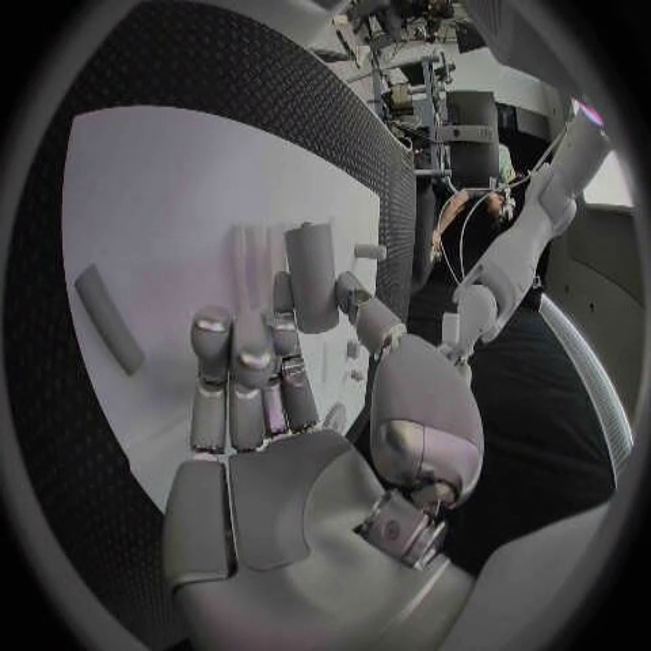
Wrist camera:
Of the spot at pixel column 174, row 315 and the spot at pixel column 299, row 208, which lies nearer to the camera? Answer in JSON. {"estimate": "spot at pixel column 174, row 315"}
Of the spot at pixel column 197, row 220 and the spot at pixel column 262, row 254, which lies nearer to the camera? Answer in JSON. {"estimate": "spot at pixel column 197, row 220"}
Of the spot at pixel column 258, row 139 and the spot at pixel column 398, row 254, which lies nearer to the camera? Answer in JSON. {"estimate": "spot at pixel column 258, row 139"}
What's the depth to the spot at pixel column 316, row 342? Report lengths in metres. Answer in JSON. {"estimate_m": 0.221}
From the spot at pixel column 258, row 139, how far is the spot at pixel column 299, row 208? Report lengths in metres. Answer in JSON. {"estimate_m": 0.064}
